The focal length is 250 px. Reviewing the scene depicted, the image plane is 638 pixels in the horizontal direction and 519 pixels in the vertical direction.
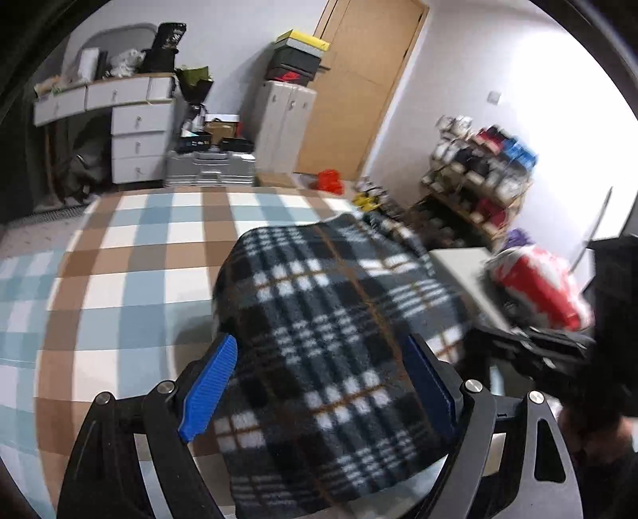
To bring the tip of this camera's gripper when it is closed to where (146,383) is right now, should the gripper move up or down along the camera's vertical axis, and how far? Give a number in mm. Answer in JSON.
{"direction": "down", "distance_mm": 67}

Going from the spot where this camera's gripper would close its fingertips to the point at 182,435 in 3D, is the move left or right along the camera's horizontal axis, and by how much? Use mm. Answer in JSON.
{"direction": "left", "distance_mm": 39}

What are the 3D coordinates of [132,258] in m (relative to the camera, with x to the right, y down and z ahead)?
(-0.265, -0.022, 0.273)

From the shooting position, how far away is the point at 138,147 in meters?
0.878

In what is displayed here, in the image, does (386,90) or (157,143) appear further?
(386,90)

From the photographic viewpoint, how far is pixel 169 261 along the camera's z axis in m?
0.294

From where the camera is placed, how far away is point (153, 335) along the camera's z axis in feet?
0.686

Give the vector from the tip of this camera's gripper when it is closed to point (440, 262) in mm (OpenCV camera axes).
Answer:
(245, -59, 328)

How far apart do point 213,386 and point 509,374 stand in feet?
1.571

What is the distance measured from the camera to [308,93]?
1.076 meters

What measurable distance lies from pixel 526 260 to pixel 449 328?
384 mm

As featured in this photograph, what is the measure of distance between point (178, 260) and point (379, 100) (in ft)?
6.806

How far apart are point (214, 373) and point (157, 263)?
274 millimetres

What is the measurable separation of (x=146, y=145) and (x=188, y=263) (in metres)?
1.132

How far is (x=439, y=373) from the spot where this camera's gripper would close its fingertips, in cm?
6.9

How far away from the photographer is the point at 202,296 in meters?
0.271

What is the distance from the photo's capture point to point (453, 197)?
1.249 meters

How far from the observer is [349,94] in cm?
152.8

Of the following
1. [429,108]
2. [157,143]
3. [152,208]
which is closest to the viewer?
[152,208]

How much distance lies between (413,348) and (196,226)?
1.271 feet

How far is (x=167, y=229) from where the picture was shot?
342 mm

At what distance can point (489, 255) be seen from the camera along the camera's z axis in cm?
60.4

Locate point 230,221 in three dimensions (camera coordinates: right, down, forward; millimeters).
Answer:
(-160, -94, 412)

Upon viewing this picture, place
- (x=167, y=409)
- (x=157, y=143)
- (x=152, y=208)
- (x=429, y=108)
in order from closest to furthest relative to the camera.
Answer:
(x=167, y=409) → (x=152, y=208) → (x=157, y=143) → (x=429, y=108)

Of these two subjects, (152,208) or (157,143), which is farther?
(157,143)

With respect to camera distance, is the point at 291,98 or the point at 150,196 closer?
the point at 150,196

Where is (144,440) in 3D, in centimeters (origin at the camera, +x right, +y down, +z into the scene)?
(-14.9, 14.1, 13.0)
